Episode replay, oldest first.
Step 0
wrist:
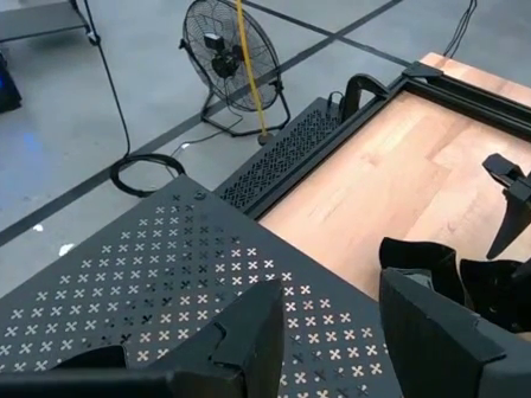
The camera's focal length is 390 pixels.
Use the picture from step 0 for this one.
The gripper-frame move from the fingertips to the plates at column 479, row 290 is 19.8 cm to the right, 16.7 cm down and 27.6 cm forward.
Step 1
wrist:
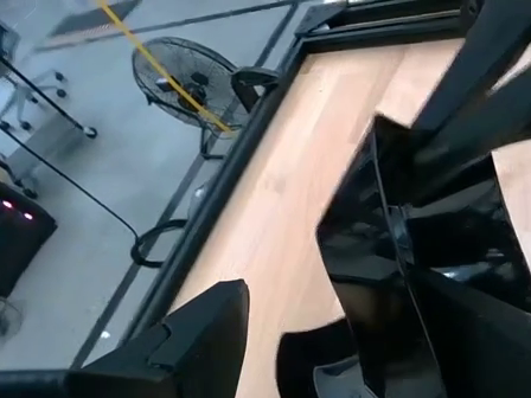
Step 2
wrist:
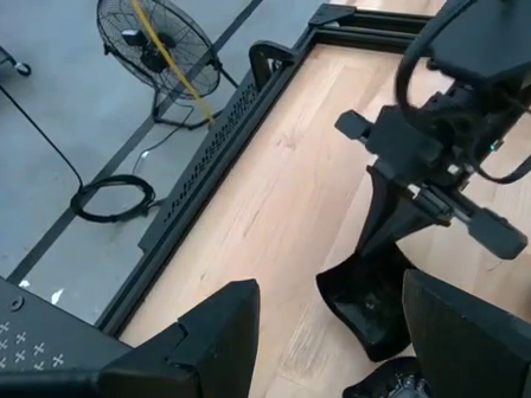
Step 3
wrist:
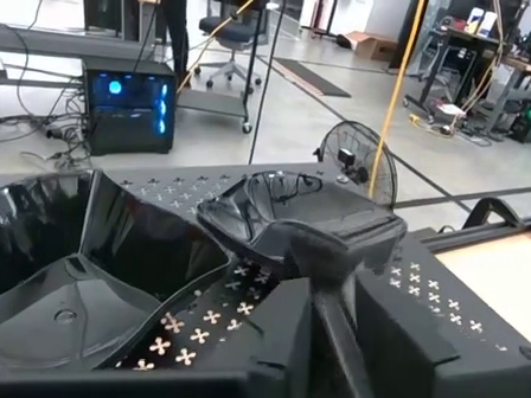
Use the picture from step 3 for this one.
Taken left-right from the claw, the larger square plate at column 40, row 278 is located 11.2 cm to the left.
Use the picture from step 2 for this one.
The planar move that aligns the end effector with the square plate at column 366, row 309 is 5.6 cm to the right and 14.0 cm down.
